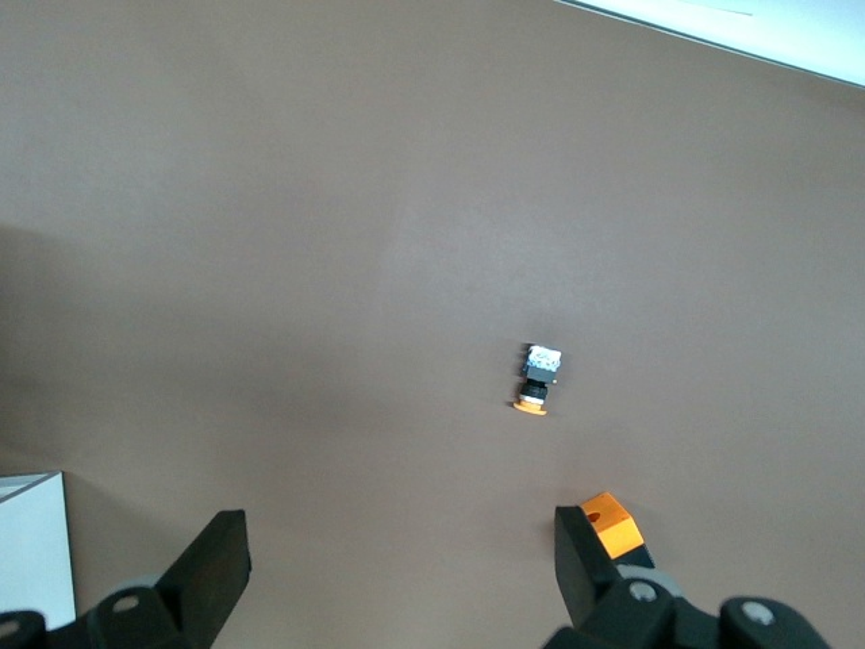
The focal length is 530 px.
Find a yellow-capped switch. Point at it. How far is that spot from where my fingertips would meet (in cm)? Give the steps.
Where the fingertips would meet: at (401, 517), depth: about 16.4 cm
Yellow-capped switch: at (614, 526), depth: about 56.1 cm
Forward = object depth - fingertip depth = 56.1 - 16.4 = 39.7 cm
Right of the fingertips: about 20.4 cm
Down from the fingertips: about 15.6 cm
Straight-line distance = sqrt(forward^2 + right^2 + down^2) = sqrt(39.7^2 + 20.4^2 + 15.6^2) = 47.3 cm
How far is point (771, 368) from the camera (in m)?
0.63
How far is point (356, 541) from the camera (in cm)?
62.9
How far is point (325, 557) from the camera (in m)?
0.63
